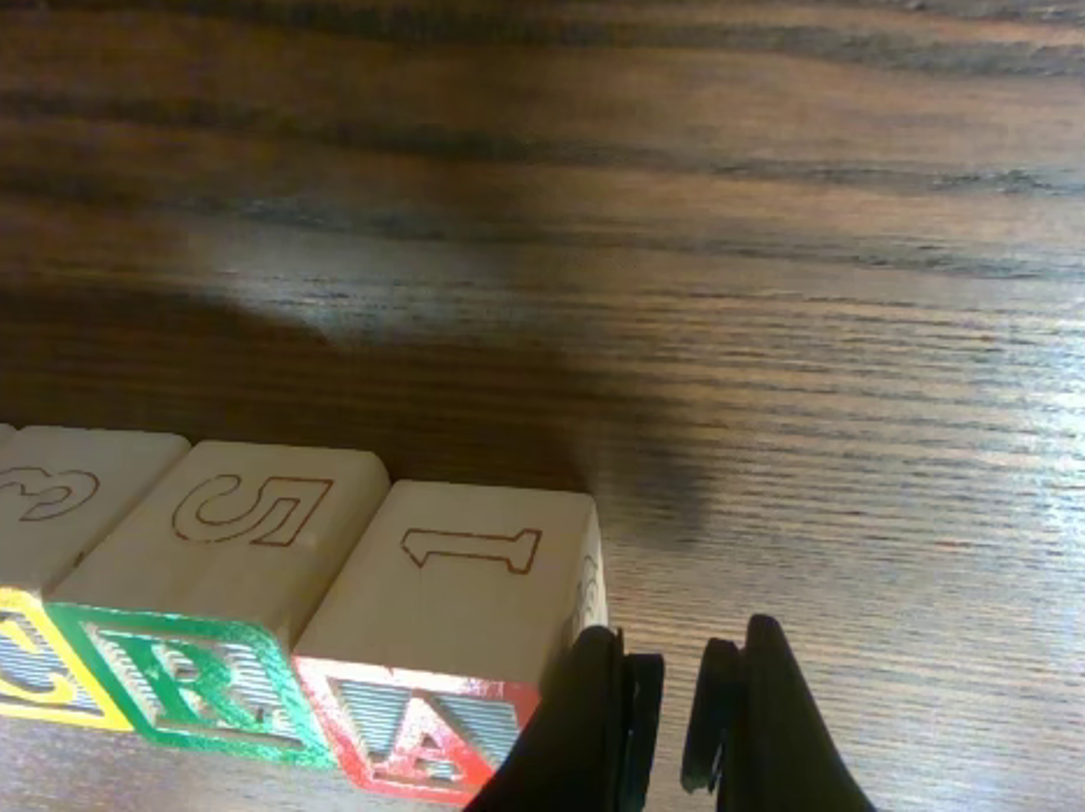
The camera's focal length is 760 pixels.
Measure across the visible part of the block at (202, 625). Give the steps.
Actual span ≈ 4.1 cm
Endpoints: (179, 744), (238, 445)
Apparent span = √((238 − 179)² + (744 − 445)²) = 305 px
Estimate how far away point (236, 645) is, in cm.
8.8
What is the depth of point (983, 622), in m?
0.108
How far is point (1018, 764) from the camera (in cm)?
12.5
